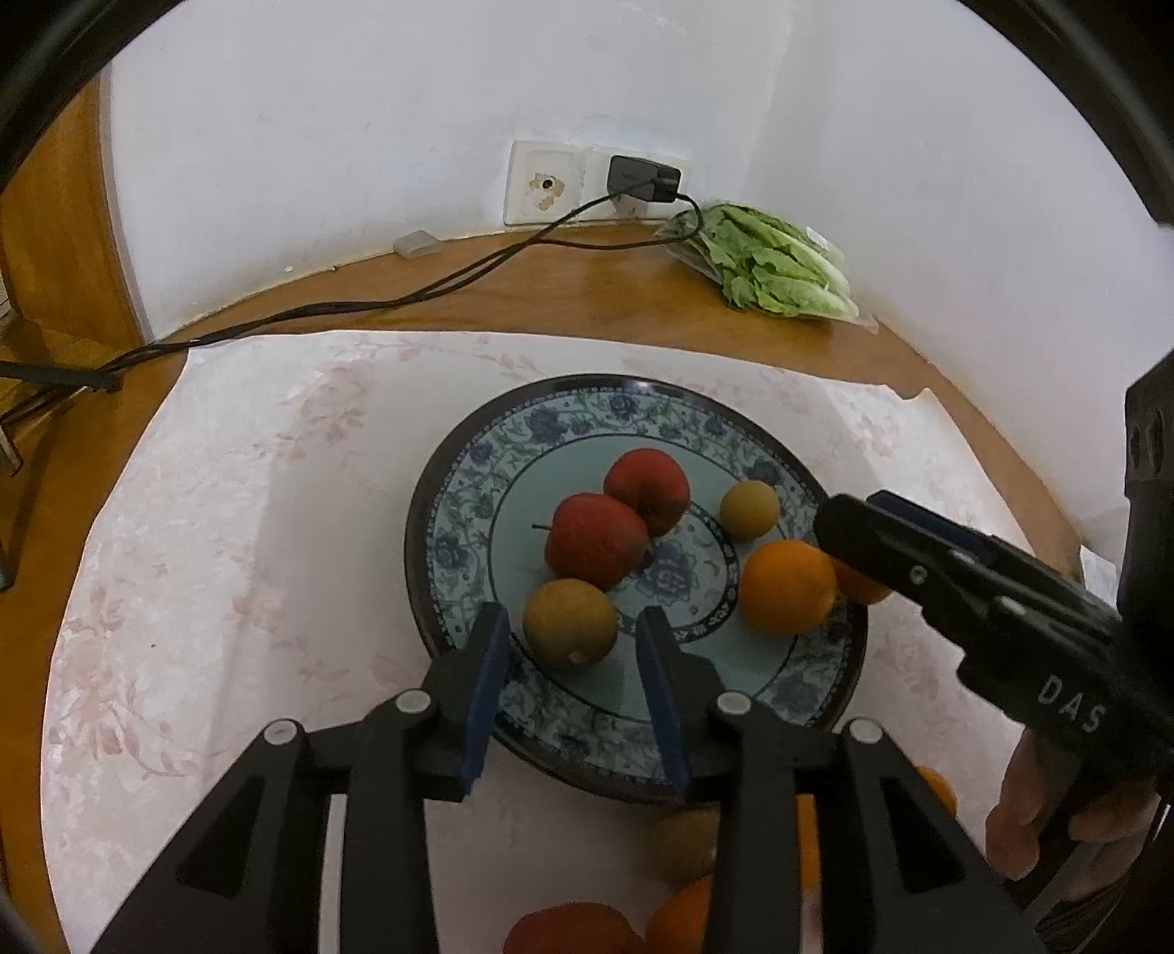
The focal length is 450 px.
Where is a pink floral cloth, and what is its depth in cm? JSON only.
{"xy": [238, 591], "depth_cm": 12.5}
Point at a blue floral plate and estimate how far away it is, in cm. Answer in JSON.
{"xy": [548, 442], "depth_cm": 18.4}
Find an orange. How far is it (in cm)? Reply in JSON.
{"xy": [789, 588], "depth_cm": 13.4}
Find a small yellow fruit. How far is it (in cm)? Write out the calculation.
Position in the image: (569, 621)
Edge pixels: (524, 632), (616, 612)
Size in pixels = √((616 - 524)² + (632 - 612)²) = 94 px
Physical size ≈ 2.6 cm
Depth = focal length × physical size / size in pixels = 450 × 2.6 / 94 = 12.4 cm
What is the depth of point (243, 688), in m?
0.11
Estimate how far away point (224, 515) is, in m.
0.14
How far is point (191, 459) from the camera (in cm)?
15.2
